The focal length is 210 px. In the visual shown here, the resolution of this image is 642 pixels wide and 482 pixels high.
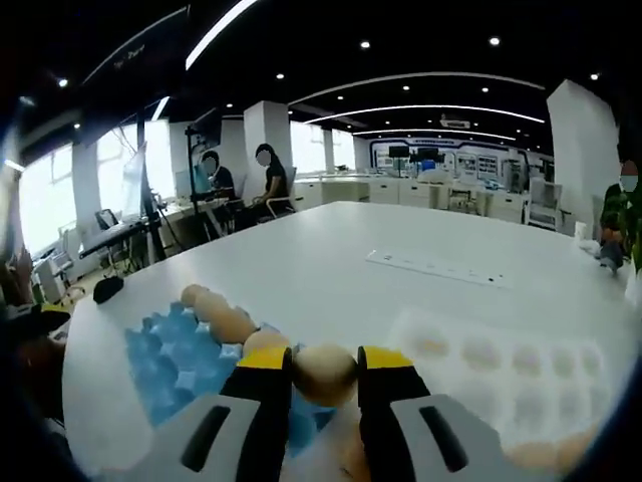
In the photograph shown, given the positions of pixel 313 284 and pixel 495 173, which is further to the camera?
pixel 495 173

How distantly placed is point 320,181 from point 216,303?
314.6cm

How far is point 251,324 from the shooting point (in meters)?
0.18

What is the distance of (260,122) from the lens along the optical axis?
3749 millimetres

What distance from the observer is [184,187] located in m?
3.56

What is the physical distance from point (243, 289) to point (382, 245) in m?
0.31

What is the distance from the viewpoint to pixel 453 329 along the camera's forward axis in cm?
16.5

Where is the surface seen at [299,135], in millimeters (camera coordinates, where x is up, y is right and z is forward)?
(3371, -743, 5598)

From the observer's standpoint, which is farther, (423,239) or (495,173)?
(495,173)

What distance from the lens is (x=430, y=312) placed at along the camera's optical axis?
241 millimetres

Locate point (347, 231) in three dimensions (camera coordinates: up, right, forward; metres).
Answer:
(0.049, 0.064, 0.586)

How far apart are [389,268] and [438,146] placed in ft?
22.93

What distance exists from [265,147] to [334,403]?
2.43 m

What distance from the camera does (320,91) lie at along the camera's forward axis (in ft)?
11.96

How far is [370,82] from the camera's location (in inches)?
128.07

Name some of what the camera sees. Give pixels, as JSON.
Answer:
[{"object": "white tray", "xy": [503, 376]}]

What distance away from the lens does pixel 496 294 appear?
0.24 meters

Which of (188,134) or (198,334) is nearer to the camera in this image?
(198,334)
